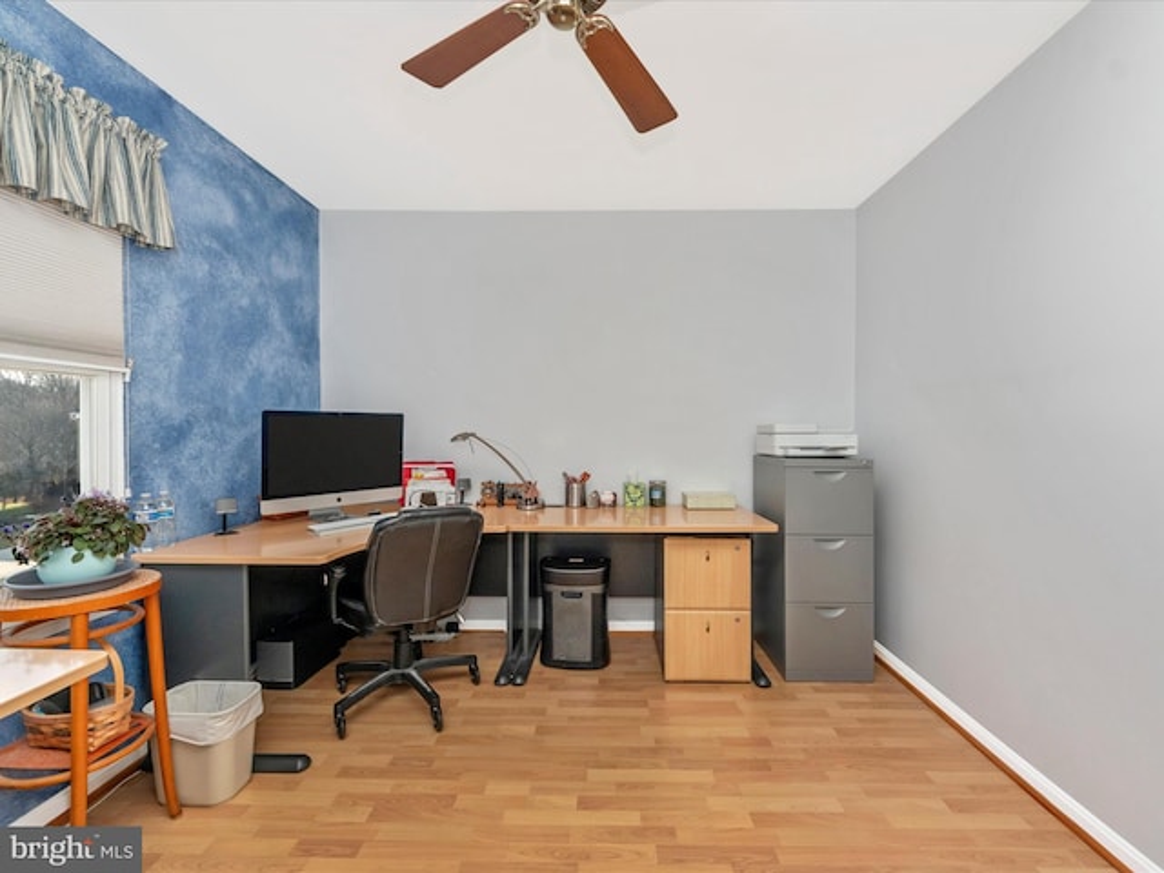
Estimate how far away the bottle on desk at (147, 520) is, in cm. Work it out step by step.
Endpoints: (141, 492), (152, 550)
Actual span ≈ 23.0 cm
Span in the image = sqrt((152 - 141)^2 + (550 - 492)^2) = 59 px
Focal length ≈ 540 px
Distance from the camera = focal length * actual span / span in the image = 540 * 23.0 / 59 = 210.5 cm
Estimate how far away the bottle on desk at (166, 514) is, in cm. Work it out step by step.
Endpoints: (162, 489), (165, 546)
Actual span ≈ 23.3 cm
Span in the image = sqrt((165 - 162)^2 + (546 - 489)^2) = 57 px
Distance from the camera = focal length * actual span / span in the image = 540 * 23.3 / 57 = 220.7 cm
